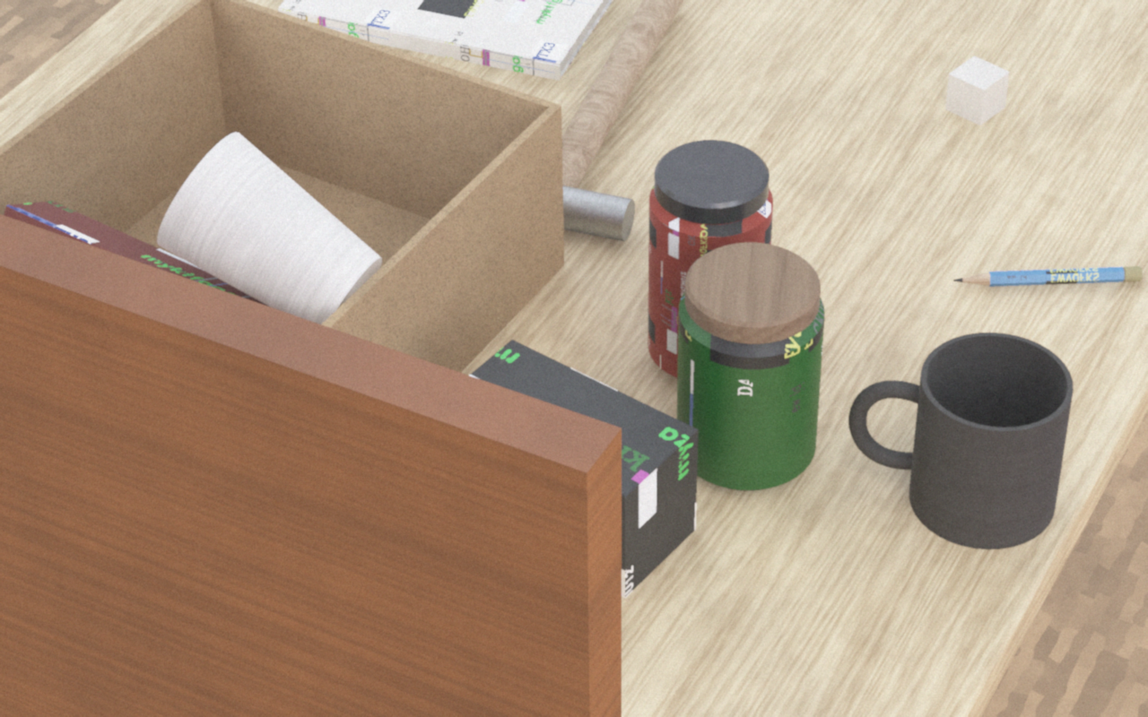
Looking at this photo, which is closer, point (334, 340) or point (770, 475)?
point (334, 340)

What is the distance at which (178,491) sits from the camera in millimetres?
773

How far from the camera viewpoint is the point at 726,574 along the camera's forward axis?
138.1 centimetres

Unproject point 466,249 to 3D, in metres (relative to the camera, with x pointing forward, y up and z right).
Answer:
(1.465, 0.062, -0.061)

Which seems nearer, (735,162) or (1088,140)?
(735,162)

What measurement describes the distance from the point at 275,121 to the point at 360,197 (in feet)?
0.243

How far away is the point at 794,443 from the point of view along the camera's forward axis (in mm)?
1410

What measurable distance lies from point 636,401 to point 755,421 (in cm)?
6.7

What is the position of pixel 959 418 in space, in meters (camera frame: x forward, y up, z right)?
(1.345, -0.032, 0.202)

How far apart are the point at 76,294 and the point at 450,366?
2.495 ft

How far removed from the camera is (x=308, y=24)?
1580 millimetres

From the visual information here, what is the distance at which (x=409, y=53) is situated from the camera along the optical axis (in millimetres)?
1770

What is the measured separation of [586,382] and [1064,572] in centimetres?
116.2

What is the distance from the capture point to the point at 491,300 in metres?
1.514

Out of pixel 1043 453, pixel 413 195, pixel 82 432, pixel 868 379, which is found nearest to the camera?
pixel 82 432

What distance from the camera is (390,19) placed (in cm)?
178.0

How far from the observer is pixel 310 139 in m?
1.636
